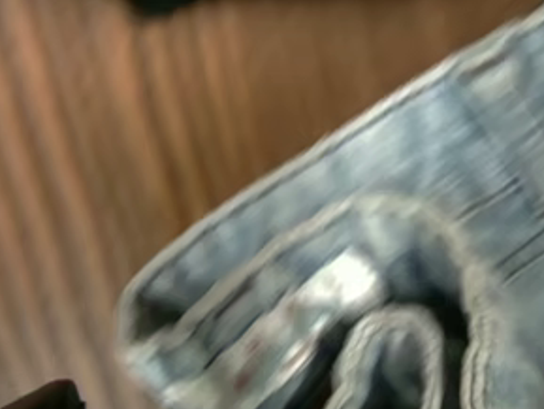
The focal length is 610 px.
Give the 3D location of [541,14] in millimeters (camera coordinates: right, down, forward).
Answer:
(62, -44, 132)

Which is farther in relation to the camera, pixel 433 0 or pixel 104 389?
pixel 104 389

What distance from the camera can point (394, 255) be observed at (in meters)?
0.152

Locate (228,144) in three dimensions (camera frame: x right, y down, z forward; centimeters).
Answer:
(-1.0, -1.5, 15.2)

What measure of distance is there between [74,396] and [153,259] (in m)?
0.062

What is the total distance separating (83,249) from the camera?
6.21 inches

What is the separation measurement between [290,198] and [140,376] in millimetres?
61

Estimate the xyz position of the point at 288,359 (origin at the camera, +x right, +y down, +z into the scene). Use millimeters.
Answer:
(5, 38, 152)

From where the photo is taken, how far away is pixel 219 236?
156 millimetres

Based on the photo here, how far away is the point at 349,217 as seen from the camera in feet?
0.503

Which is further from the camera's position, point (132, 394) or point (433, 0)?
point (132, 394)

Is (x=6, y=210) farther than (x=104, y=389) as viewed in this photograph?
No

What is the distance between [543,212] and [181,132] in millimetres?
98

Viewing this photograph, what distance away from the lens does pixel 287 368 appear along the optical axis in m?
0.152

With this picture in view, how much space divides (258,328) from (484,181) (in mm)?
69

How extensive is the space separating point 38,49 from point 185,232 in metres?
0.052

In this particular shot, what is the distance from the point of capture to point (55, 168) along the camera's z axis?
14.9cm

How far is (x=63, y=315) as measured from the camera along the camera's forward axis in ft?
0.538

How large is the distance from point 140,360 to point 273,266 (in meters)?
0.041

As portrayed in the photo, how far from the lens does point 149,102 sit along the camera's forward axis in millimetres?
146

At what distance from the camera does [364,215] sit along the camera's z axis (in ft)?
0.501
